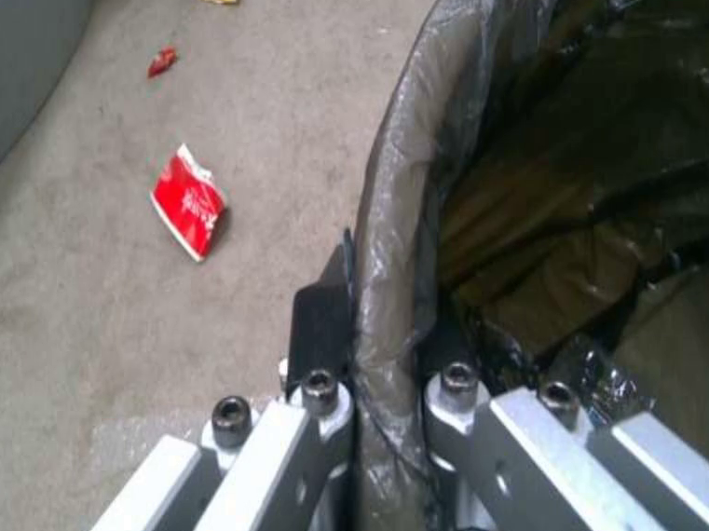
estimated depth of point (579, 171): 19.8cm.
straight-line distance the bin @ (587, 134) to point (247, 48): 90.7cm.
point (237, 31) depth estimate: 102.5cm.
